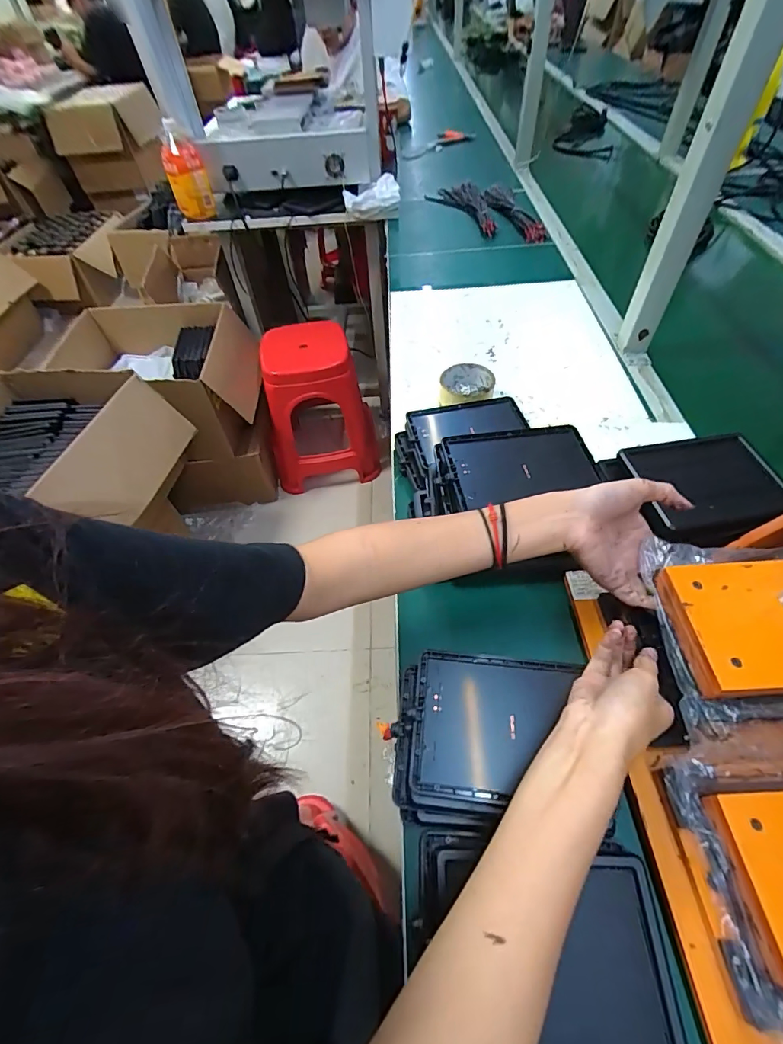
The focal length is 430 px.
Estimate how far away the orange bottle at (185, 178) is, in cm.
116.6
